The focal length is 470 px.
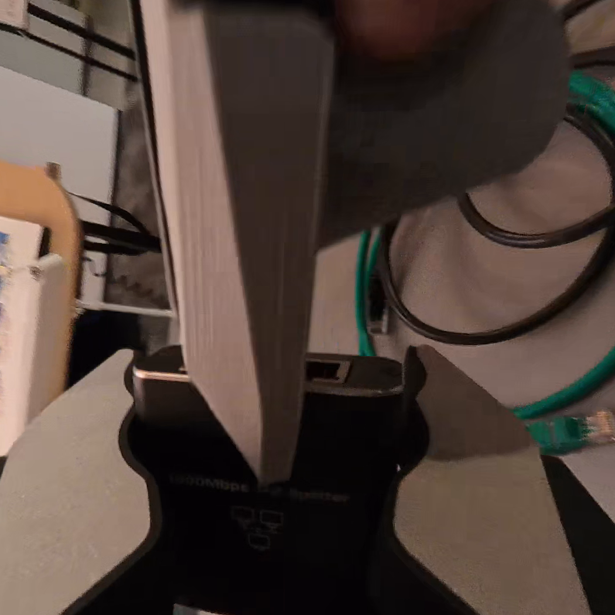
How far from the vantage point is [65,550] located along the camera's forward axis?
6.2cm

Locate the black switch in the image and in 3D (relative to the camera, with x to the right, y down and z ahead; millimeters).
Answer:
(259, 526), at (-10, 44, 87)

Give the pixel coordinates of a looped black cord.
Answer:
[503, 331]

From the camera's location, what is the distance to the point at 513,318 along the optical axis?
0.742ft

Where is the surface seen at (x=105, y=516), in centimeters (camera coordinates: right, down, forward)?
(-3.2, 3.4, 6.8)

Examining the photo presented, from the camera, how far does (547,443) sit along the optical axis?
184 millimetres

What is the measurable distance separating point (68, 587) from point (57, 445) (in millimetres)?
33

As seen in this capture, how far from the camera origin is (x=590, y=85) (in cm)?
19.6

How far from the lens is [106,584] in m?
0.057

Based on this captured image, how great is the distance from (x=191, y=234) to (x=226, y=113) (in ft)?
0.048

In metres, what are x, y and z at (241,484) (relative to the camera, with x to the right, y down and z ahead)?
(-0.013, 0.035, 0.086)

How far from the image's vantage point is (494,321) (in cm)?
23.4

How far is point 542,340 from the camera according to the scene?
21.3 cm

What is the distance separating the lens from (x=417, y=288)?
278mm

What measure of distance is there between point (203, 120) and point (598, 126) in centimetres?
20.2
